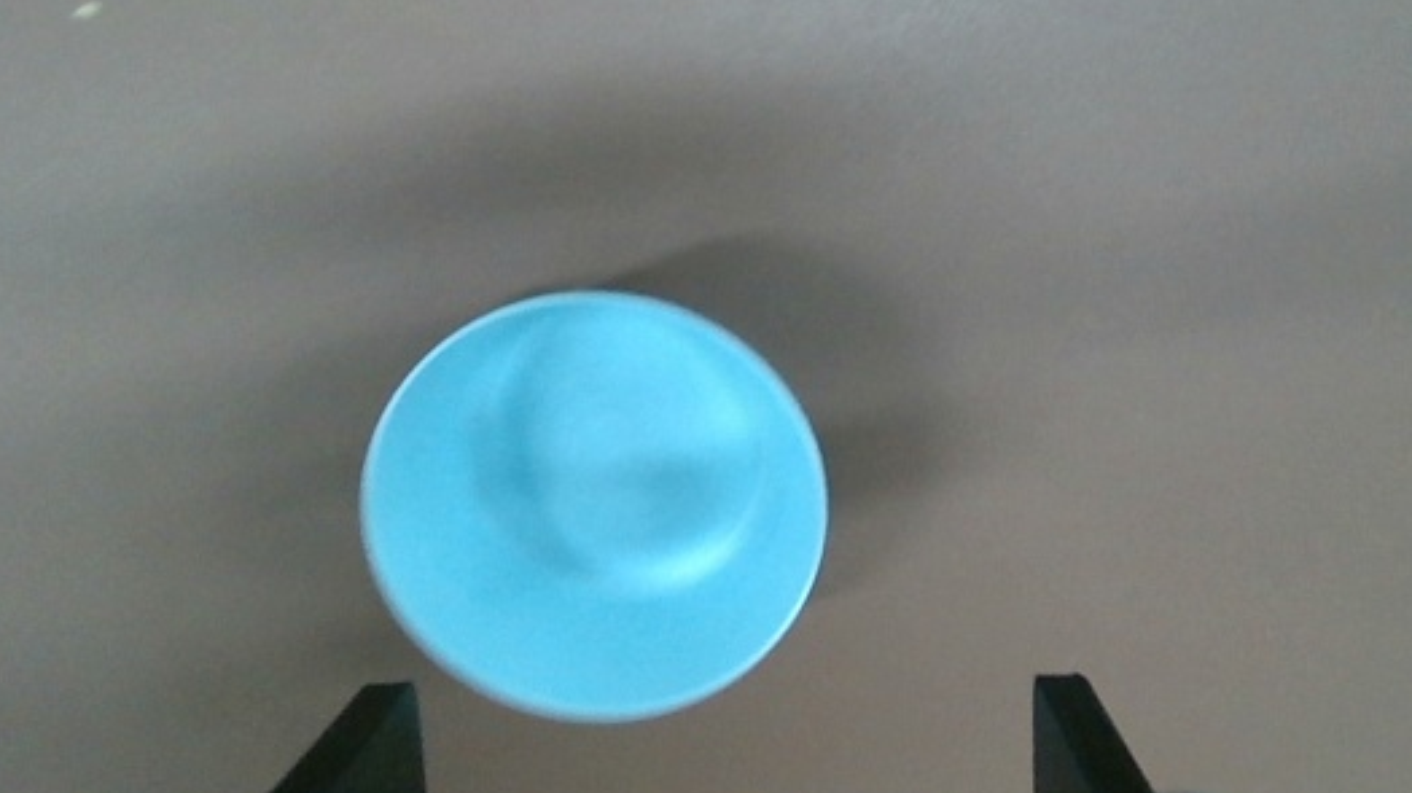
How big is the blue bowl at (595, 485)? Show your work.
Actual size ≈ 12.3 cm
Edge pixels: (361, 506), (824, 506)
Apparent size = 824 − 361 = 463 px
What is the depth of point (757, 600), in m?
0.298
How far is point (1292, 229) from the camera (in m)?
0.305
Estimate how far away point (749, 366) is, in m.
0.288
